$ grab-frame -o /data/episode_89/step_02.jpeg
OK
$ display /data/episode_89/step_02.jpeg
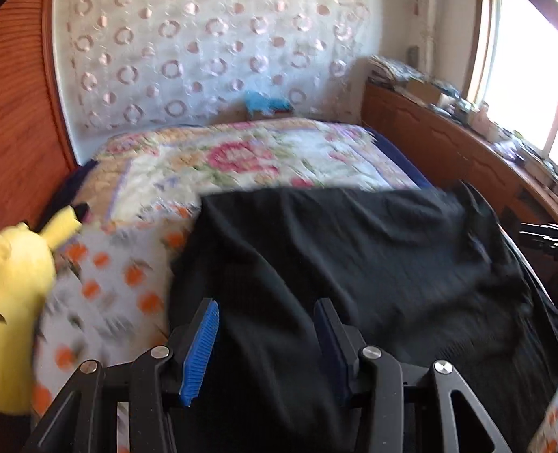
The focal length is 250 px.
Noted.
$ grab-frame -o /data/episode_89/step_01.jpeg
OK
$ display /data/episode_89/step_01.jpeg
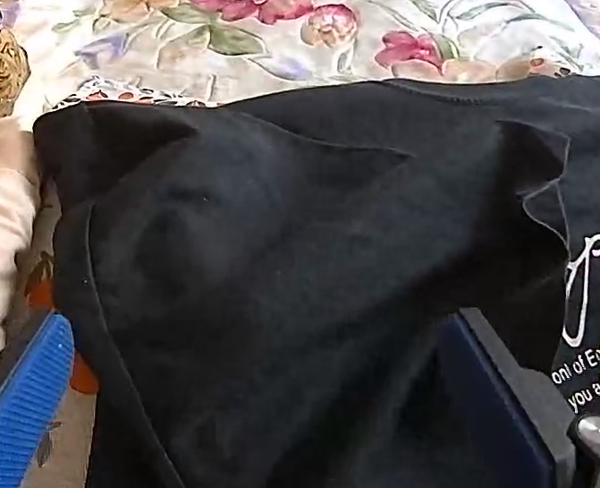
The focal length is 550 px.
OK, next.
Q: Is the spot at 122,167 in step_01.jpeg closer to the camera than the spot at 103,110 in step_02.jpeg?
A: Yep
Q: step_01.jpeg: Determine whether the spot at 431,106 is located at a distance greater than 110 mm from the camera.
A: Yep
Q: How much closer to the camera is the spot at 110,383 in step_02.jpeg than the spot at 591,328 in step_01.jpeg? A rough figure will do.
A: 130 mm
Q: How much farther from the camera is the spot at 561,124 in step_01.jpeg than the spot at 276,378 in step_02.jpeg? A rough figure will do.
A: 99 mm
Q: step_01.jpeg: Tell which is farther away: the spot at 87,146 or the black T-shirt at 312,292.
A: The spot at 87,146
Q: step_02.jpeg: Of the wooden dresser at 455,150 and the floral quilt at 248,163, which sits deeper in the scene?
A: The wooden dresser
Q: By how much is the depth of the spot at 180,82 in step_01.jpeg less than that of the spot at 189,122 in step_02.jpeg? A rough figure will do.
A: 1012 mm
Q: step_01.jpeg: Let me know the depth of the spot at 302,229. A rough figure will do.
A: 180 mm
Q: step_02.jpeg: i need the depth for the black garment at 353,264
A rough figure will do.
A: 228 mm
